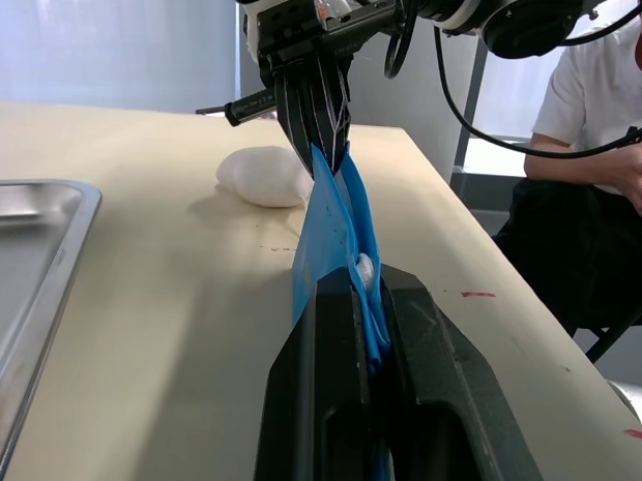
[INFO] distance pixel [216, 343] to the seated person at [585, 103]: 98 centimeters
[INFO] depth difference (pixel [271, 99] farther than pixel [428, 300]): 16 centimeters
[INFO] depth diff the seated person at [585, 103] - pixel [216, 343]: 68 centimeters
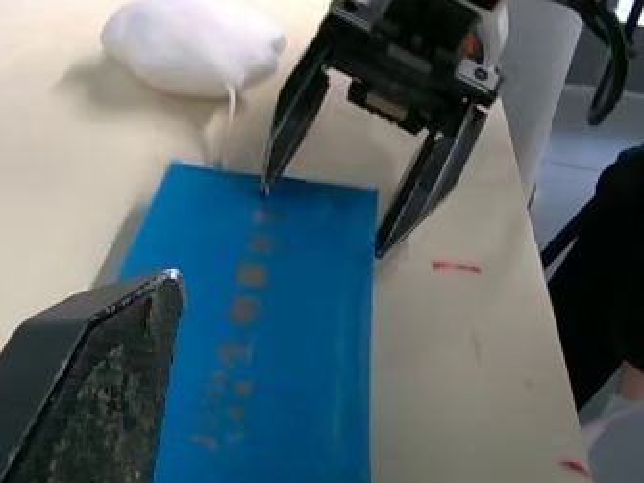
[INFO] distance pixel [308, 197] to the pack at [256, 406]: 10 centimeters
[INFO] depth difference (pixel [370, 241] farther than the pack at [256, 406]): 6 centimeters
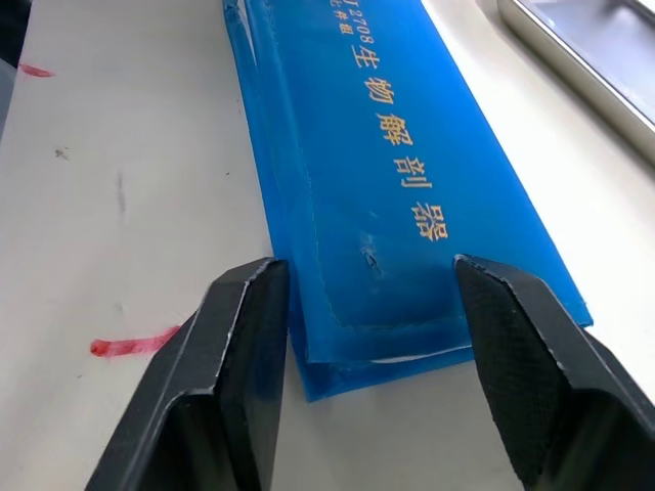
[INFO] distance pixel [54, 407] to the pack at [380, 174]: 9 centimeters
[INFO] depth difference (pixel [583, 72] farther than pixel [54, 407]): 12 centimeters
